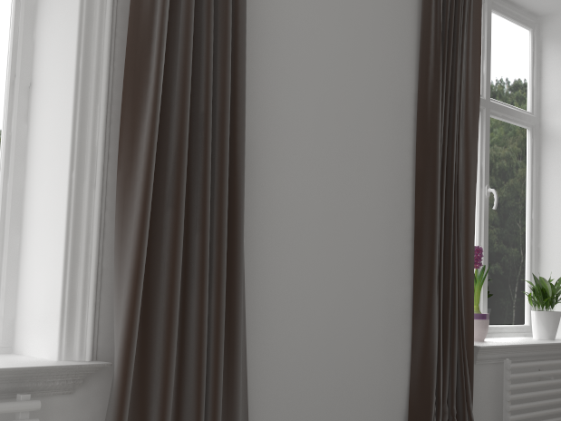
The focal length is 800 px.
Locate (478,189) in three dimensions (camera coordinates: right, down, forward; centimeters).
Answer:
(108, -12, 433)

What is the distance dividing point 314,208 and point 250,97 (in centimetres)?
48

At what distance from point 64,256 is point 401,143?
1565 millimetres

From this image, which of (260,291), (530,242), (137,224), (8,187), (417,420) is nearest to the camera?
(137,224)

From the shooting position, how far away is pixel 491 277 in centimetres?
440

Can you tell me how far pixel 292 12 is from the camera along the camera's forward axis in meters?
2.96

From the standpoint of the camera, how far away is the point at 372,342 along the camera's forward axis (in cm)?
317

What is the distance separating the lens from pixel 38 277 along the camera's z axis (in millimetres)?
2446

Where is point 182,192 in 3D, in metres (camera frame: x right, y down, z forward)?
(-0.29, -0.05, 2.38)

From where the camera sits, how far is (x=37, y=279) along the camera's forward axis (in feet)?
8.03

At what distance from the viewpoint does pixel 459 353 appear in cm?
341

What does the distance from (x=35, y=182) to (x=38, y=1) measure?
0.59m

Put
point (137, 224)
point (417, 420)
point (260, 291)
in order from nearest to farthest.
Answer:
point (137, 224) < point (260, 291) < point (417, 420)

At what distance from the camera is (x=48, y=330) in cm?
237

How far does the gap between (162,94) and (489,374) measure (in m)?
2.15

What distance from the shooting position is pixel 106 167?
2.40 metres

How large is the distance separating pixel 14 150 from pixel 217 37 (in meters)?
0.72

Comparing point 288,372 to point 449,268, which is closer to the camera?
point 288,372

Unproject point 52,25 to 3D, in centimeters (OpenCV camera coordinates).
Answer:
(-70, -57, 254)

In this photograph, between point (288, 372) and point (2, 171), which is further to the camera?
point (288, 372)

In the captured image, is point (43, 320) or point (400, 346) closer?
point (43, 320)

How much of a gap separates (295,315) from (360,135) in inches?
30.6

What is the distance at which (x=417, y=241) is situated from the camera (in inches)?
132
